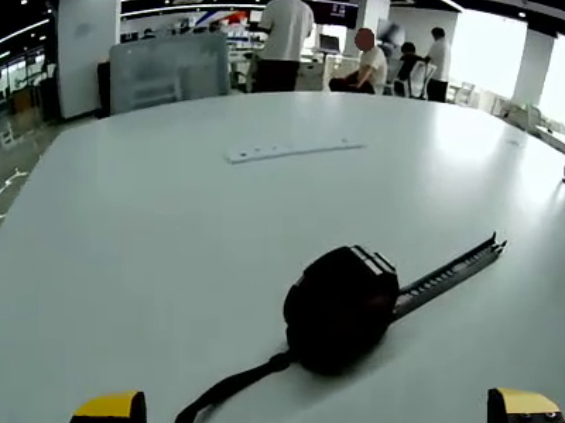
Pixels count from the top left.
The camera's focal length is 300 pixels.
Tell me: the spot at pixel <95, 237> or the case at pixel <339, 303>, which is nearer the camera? case at pixel <339, 303>
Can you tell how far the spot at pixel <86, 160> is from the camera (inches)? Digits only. 22
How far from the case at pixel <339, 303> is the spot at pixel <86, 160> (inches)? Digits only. 25
